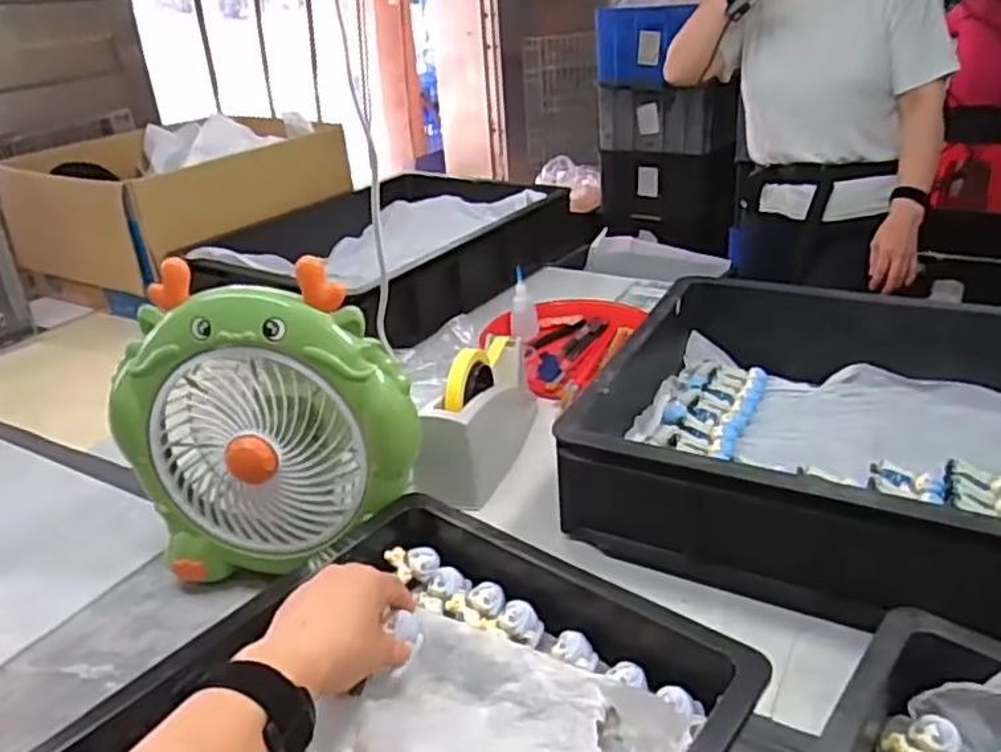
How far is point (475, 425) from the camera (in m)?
0.786
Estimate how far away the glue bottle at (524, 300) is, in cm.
108.9
